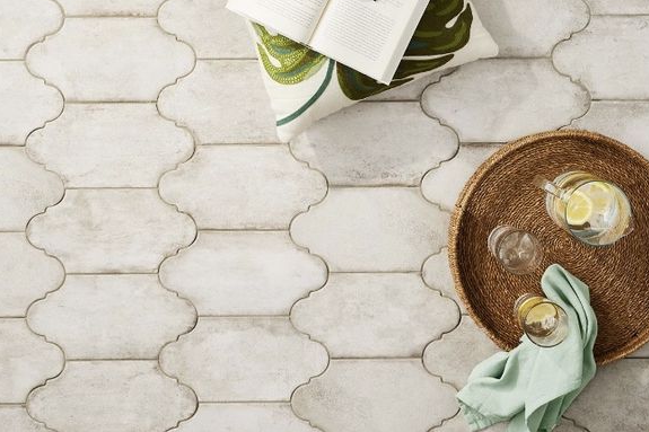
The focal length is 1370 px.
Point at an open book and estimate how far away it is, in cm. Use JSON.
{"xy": [330, 5], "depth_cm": 246.0}
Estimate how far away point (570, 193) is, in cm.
246.1
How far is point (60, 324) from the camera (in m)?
2.602
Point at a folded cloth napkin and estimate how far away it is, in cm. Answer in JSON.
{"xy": [536, 371], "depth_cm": 247.5}
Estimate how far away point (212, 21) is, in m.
2.592
